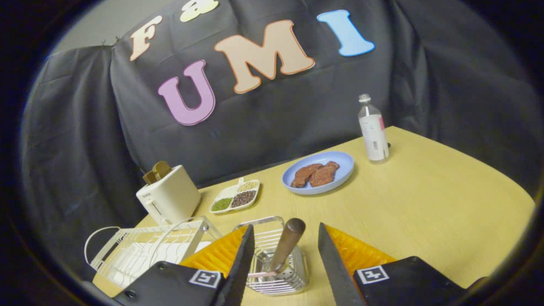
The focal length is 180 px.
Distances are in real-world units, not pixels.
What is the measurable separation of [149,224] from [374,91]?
42.84 inches

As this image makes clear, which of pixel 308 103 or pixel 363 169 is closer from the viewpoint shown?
pixel 363 169

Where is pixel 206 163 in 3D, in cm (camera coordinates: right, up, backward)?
(-33.2, -6.1, -86.0)

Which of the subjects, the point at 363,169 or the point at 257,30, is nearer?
the point at 363,169

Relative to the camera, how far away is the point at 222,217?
443 mm

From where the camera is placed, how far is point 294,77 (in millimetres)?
680

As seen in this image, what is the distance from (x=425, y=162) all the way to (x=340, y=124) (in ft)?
1.361

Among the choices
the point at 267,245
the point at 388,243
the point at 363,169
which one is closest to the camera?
the point at 388,243

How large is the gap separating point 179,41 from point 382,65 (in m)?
0.987

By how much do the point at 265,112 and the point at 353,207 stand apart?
574mm

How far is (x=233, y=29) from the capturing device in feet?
2.064

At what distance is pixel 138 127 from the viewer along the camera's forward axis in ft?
2.672

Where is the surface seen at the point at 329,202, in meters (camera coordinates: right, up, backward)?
(0.119, -0.119, -0.351)

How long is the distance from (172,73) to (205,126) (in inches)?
15.21

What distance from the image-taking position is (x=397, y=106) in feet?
1.981

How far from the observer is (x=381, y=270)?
0.191ft

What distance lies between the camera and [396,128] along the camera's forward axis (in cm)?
61.2

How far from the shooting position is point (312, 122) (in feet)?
2.392

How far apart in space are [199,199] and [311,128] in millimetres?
551

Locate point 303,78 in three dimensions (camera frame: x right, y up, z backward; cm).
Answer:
(12.2, 35.4, -67.4)

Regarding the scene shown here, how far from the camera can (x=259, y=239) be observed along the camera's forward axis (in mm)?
308

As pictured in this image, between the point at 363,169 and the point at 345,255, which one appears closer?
the point at 345,255

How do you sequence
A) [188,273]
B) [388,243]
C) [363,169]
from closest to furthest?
[188,273] < [388,243] < [363,169]
